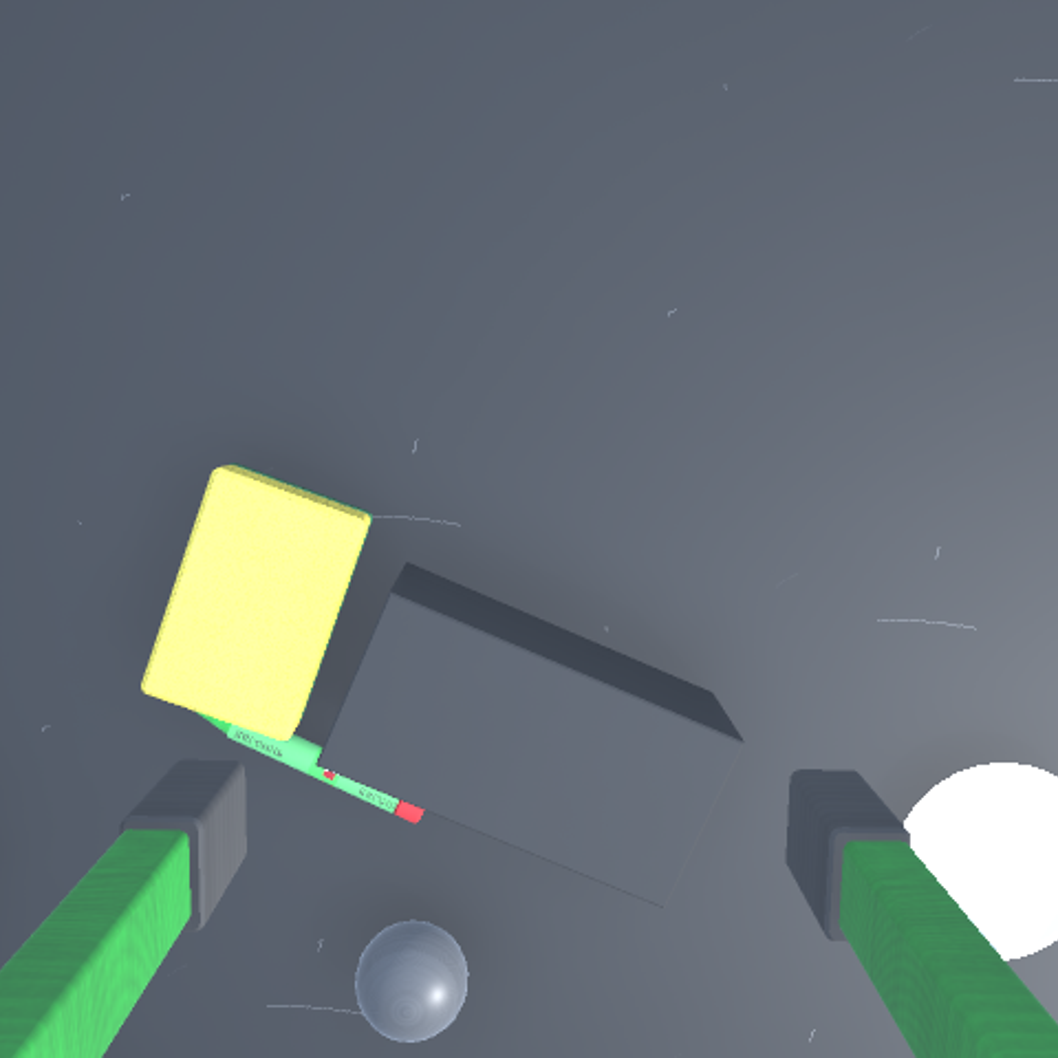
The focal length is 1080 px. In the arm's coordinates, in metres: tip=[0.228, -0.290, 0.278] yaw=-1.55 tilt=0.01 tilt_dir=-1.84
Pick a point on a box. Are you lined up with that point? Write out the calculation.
Box: pixel (532, 737)
Spot straight below the gripper: (513, 540)
Offset right in the picture ≈ 0.007 m
Offset up in the picture ≈ -0.057 m
Picture right, in the arm's axes = (cos(yaw), sin(yaw)) = (cos(-1.55), sin(-1.55)) = (0.021, -1.000)
Picture up, in the arm's axes = (-sin(yaw), cos(yaw)) = (1.000, 0.021)
Move = offset right * picture right + offset up * picture up = 0.007 * (0.021, -1.000) + (-0.057) * (1.000, 0.021) = (-0.057, -0.008) m
Goal = tip + move = (0.228, -0.290) + (-0.057, -0.008) = (0.171, -0.298) m
Distance to move = sqrt((-0.057)^2 + (-0.008)^2) = 0.058 m
Lined up (within 0.02 m)? 0.058 >= 0.02, so no
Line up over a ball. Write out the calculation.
Ball: pixel (411, 981)
Spot straight below the gripper: (513, 540)
Offset right in the picture ≈ -0.035 m
Offset up in the picture ≈ -0.157 m
Picture right, in the arm's axes = (cos(yaw), sin(yaw)) = (cos(-1.55), sin(-1.55)) = (0.021, -1.000)
Picture up, in the arm's axes = (-sin(yaw), cos(yaw)) = (1.000, 0.021)
Move = offset right * picture right + offset up * picture up = -0.035 * (0.021, -1.000) + (-0.157) * (1.000, 0.021) = (-0.158, 0.032) m
Goal = tip + move = (0.228, -0.290) + (-0.158, 0.032) = (0.070, -0.258) m
Distance to move = sqrt((-0.158)^2 + 0.032^2) = 0.161 m
Lined up to begin with (within 0.02 m)? 0.161 >= 0.02, so no
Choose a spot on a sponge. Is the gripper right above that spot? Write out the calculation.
Sponge: pixel (256, 600)
Spot straight below the gripper: (513, 540)
Offset right in the picture ≈ -0.091 m
Offset up in the picture ≈ -0.019 m
Picture right, in the arm's axes = (cos(yaw), sin(yaw)) = (cos(-1.55), sin(-1.55)) = (0.021, -1.000)
Picture up, in the arm's axes = (-sin(yaw), cos(yaw)) = (1.000, 0.021)
Move = offset right * picture right + offset up * picture up = -0.091 * (0.021, -1.000) + (-0.019) * (1.000, 0.021) = (-0.021, 0.091) m
Goal = tip + move = (0.228, -0.290) + (-0.021, 0.091) = (0.207, -0.199) m
Distance to move = sqrt((-0.021)^2 + 0.091^2) = 0.093 m
Lined up (within 0.02 m)? 0.093 >= 0.02, so no
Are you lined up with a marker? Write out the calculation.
Marker: pixel (303, 761)
Spot straight below the gripper: (513, 540)
Offset right in the picture ≈ -0.079 m
Offset up in the picture ≈ -0.084 m
Picture right, in the arm's axes = (cos(yaw), sin(yaw)) = (cos(-1.55), sin(-1.55)) = (0.021, -1.000)
Picture up, in the arm's axes = (-sin(yaw), cos(yaw)) = (1.000, 0.021)
Move = offset right * picture right + offset up * picture up = -0.079 * (0.021, -1.000) + (-0.084) * (1.000, 0.021) = (-0.086, 0.077) m
Goal = tip + move = (0.228, -0.290) + (-0.086, 0.077) = (0.142, -0.213) m
Distance to move = sqrt((-0.086)^2 + 0.077^2) = 0.115 m
Lined up (within 0.02 m)? 0.115 >= 0.02, so no
